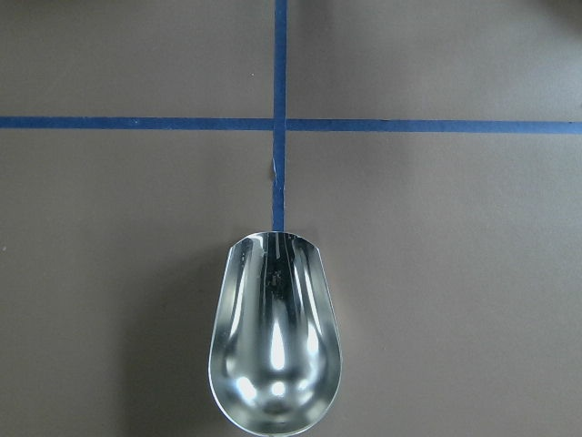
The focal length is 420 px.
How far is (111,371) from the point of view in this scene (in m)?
0.343

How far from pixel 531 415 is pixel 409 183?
217 mm

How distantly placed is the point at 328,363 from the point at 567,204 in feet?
0.783

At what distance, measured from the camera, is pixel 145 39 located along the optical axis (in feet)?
1.143

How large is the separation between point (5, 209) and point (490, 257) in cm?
40.3

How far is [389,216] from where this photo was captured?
34.8 cm

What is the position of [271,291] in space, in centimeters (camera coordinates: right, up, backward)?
(-1.6, -5.8, -32.5)

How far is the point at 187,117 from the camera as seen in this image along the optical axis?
348mm

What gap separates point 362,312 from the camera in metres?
0.347

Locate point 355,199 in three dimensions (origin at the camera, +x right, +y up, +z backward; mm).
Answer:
(52, 14, -348)

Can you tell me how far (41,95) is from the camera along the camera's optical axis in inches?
13.64

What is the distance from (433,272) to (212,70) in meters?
0.248

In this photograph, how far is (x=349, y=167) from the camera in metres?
0.349

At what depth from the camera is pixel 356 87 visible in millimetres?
350

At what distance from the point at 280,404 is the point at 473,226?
21.0 centimetres

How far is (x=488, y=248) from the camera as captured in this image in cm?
34.9

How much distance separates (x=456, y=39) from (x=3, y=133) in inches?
15.15

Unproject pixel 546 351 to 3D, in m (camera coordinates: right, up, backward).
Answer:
(0.211, -0.112, -0.348)
